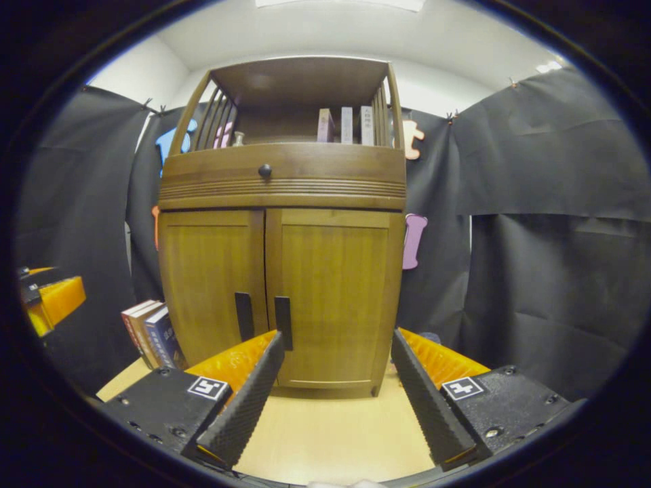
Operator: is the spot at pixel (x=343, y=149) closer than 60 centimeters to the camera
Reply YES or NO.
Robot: YES
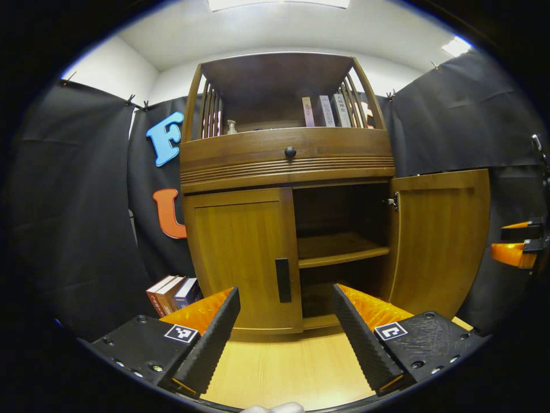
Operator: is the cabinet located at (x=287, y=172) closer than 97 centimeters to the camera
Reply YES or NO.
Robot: YES
